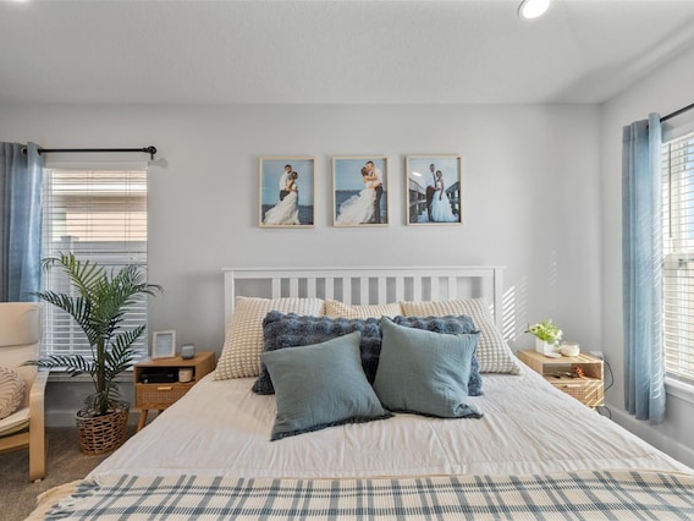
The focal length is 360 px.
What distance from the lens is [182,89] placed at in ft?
8.18

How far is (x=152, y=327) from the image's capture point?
273 centimetres

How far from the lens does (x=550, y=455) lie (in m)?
1.19

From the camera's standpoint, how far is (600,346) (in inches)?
106

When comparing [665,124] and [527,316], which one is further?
[527,316]

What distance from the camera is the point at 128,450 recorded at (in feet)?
4.14

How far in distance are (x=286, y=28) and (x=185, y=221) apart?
1555 mm

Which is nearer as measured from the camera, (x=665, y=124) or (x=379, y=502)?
(x=379, y=502)

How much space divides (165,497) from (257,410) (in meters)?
0.61

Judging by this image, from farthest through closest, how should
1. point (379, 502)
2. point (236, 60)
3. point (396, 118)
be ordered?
point (396, 118), point (236, 60), point (379, 502)

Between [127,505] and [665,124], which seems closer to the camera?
[127,505]

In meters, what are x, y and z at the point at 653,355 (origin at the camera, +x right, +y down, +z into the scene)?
(1.88, 0.58, 2.16)

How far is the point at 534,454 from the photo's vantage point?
1.20m

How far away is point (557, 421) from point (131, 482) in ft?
4.98

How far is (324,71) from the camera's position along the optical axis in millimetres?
2239

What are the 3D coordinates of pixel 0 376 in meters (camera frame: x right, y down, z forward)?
(-2.07, 0.69, 2.17)

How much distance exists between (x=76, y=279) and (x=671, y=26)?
3.71 meters

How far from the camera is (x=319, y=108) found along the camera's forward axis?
107 inches

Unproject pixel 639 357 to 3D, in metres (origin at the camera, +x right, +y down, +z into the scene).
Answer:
(1.82, 0.60, 2.19)

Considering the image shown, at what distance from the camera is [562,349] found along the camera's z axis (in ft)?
7.94

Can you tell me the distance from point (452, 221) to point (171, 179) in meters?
2.15

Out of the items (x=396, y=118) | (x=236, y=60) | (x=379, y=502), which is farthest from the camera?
(x=396, y=118)

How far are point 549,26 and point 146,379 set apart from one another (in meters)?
3.16
